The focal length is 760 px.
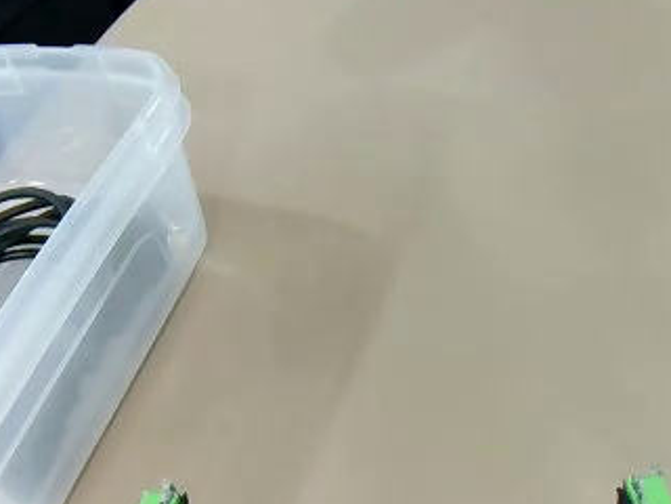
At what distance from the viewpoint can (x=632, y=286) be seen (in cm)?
36.4

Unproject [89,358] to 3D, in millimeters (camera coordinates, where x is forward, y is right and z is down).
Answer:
(345, -117, 49)

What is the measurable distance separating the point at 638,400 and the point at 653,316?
0.048 meters

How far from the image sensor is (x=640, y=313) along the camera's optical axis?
352 millimetres

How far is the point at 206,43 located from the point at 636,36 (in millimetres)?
323

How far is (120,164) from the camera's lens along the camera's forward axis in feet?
1.067

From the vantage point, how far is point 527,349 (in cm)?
35.3

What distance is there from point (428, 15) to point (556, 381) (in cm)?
31.4

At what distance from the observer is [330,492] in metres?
0.327

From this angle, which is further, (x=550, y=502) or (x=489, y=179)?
(x=489, y=179)

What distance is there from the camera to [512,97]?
47.0cm

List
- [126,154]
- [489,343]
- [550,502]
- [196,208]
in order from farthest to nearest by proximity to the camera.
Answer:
[196,208] > [489,343] > [126,154] > [550,502]

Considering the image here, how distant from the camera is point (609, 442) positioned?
31.5 centimetres

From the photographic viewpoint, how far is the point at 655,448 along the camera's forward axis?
30.8 centimetres

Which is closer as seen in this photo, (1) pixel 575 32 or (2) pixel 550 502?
(2) pixel 550 502

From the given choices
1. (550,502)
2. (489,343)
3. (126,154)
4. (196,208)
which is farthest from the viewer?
(196,208)

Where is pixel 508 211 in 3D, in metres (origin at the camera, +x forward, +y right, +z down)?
(0.411, 0.095, -0.023)

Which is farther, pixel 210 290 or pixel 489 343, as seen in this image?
pixel 210 290

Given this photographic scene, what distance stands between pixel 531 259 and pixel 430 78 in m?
0.166

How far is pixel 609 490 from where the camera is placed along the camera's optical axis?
30.0cm

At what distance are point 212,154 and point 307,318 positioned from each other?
152 millimetres

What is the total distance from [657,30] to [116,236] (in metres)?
0.394

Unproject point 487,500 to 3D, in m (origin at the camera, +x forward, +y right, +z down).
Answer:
(0.310, 0.064, 0.107)
